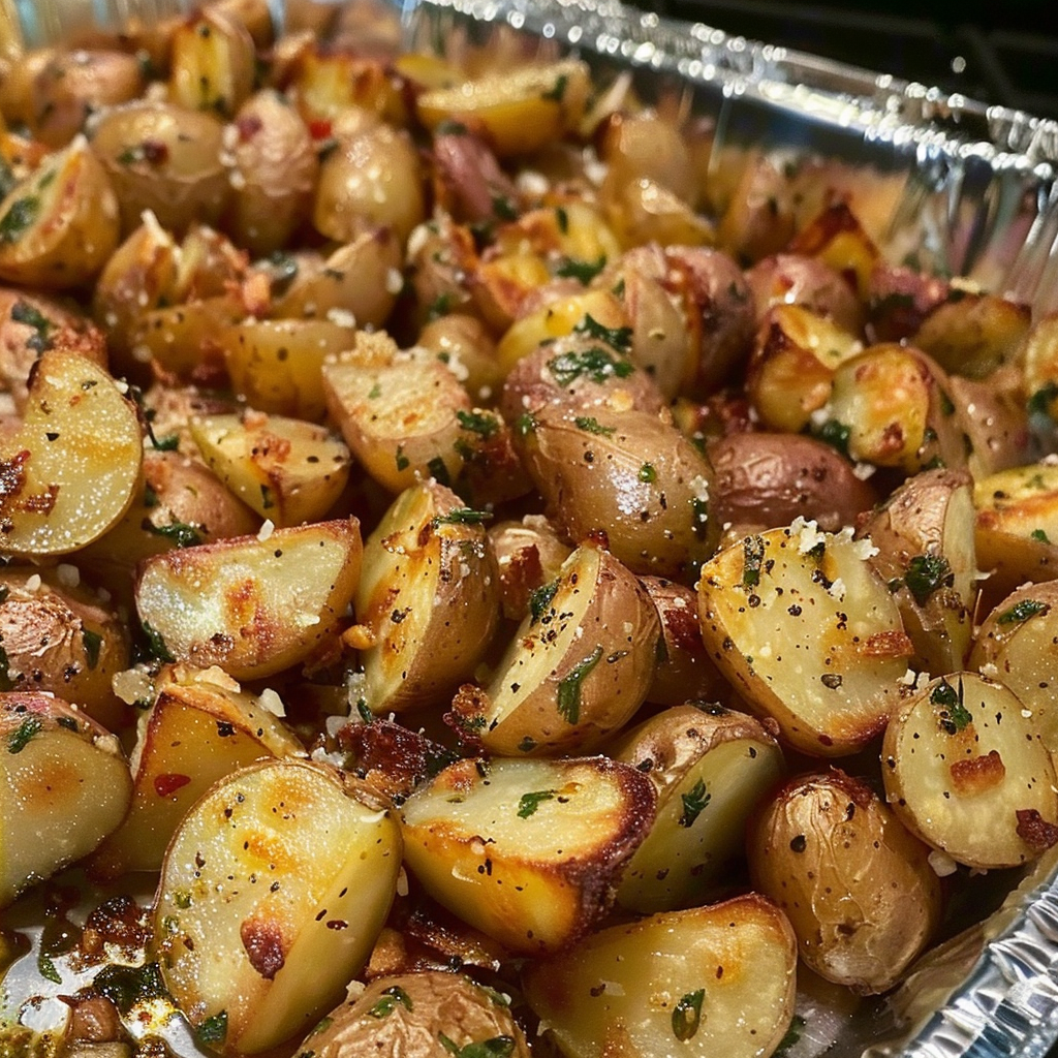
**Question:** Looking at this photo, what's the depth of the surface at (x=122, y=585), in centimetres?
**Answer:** ~32.3 cm

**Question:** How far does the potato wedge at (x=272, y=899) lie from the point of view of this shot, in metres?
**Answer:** ~0.261 m

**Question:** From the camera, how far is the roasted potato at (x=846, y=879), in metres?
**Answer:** ~0.268 m

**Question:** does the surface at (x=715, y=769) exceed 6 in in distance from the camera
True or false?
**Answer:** True

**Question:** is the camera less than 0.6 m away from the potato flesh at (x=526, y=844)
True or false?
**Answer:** True

